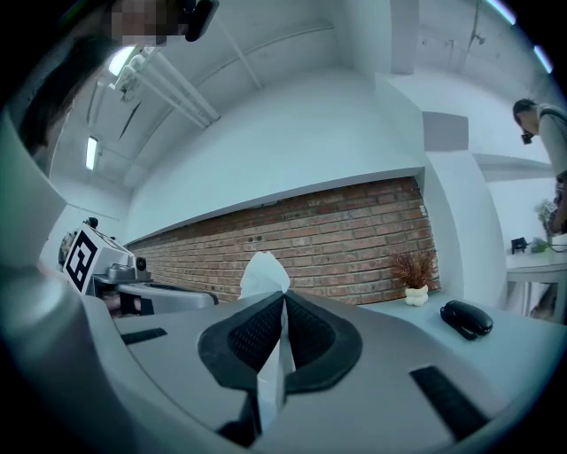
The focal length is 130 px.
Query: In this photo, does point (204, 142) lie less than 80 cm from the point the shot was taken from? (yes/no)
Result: No
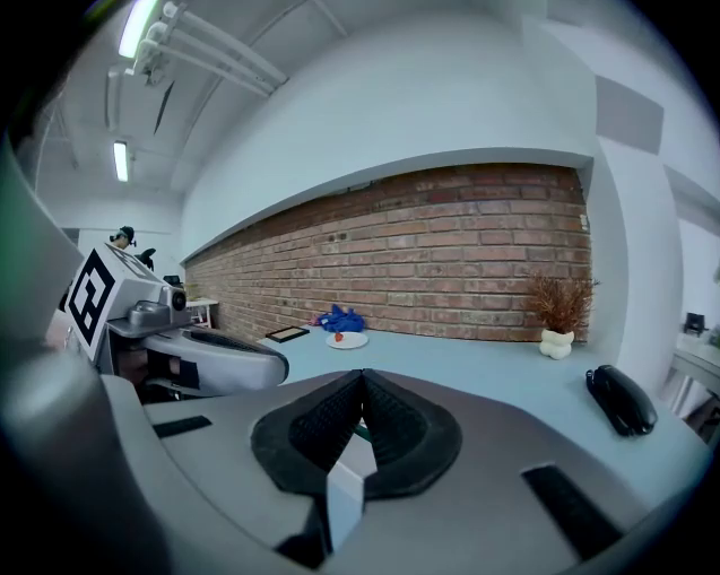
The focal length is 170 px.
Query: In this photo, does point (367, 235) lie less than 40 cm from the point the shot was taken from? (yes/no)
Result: No
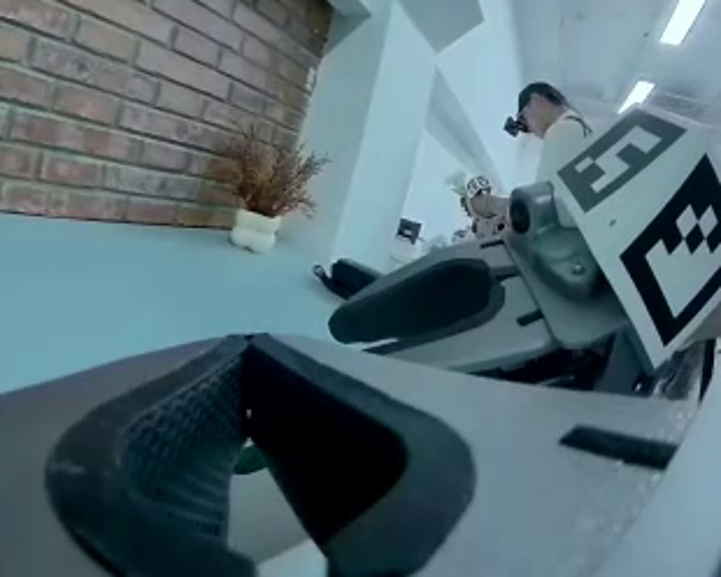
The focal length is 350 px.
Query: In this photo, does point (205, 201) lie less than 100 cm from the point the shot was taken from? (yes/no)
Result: Yes
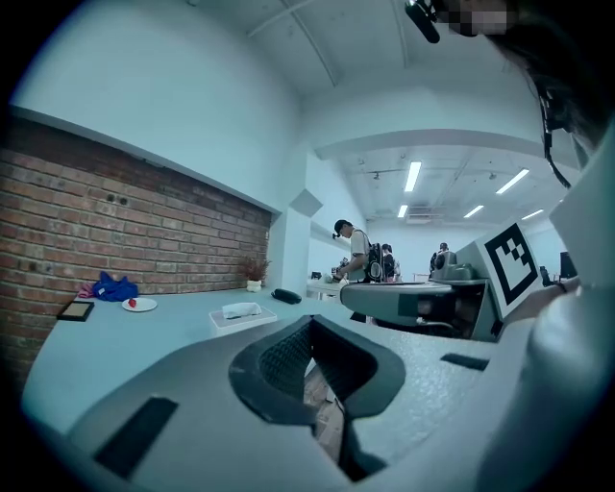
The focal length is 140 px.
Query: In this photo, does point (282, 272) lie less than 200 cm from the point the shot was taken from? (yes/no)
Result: Yes
